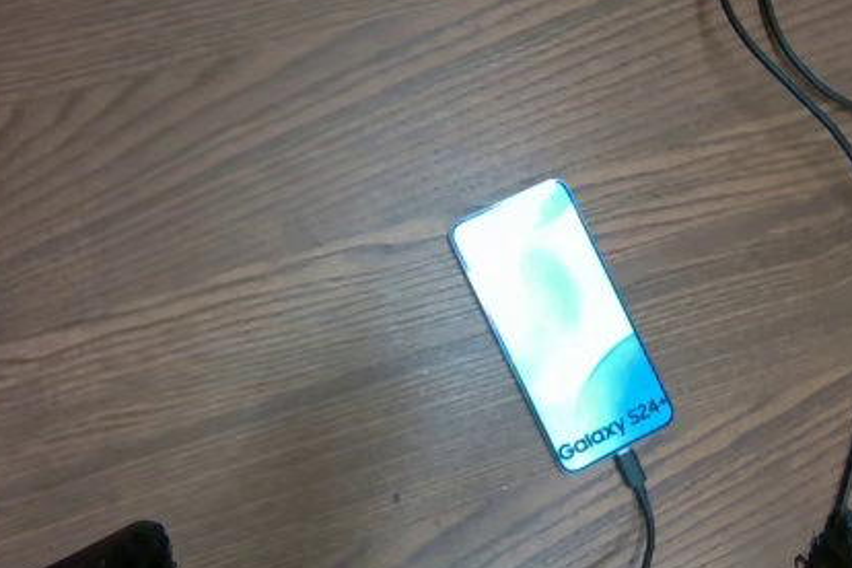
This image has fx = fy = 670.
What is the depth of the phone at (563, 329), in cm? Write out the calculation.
Actual span ~ 15.8 cm
Opposite edges: (502, 199), (620, 448)
Span in the image = sqrt((620 - 502)**2 + (448 - 199)**2) = 276 px
Distance = focal length * actual span / span in the image = 670 * 15.8 / 276 = 38.4 cm
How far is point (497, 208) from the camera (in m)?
0.383
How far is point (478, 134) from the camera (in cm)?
39.2
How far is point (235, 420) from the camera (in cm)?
36.2
